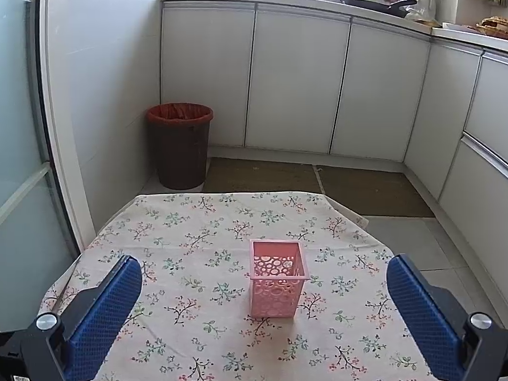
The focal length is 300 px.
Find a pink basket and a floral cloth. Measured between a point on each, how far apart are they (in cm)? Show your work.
Pink basket: at (278, 277), depth ≈ 37.8 cm
Floral cloth: at (191, 343), depth ≈ 36.7 cm
Offset in the image plane ≈ 15.9 cm
Depth offset = 37.8 - 36.7 = 1.1 cm
Total distance = √(offset in the image plane² + depth offset²) = √(15.9² + 1.1²) = 15.9 cm
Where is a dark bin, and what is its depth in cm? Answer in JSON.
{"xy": [177, 129], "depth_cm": 104.6}
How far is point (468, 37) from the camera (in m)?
0.839
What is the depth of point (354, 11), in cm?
108.7
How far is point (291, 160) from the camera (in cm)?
145.1
